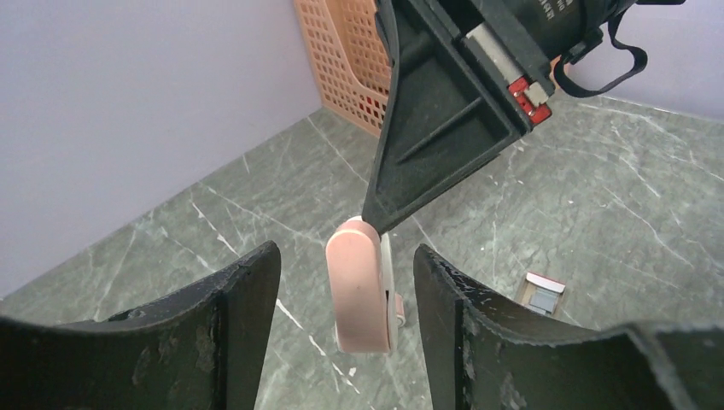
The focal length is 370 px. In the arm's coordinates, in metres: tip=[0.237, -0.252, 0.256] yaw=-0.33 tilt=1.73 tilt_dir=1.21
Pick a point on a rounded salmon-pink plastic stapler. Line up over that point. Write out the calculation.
Rounded salmon-pink plastic stapler: pixel (365, 299)
Going straight down, the gripper lands at: (349, 263)
Offset right in the image ≈ 0.004 m
Offset up in the image ≈ -0.006 m
Image right, in the arm's axes = (cos(yaw), sin(yaw)) = (cos(-0.33), sin(-0.33)) = (0.946, -0.324)
Image up, in the arm's axes = (-sin(yaw), cos(yaw)) = (0.324, 0.946)
Move = offset right × image right + offset up × image up = 0.004 × (0.946, -0.324) + (-0.006) × (0.324, 0.946) = (0.002, -0.007) m
New position = tip + move = (0.237, -0.252) + (0.002, -0.007) = (0.239, -0.259) m
Distance to move = √(0.002² + (-0.007)²) = 0.007 m
Lined up to begin with (within 0.02 m)? 0.007 < 0.02, so yes
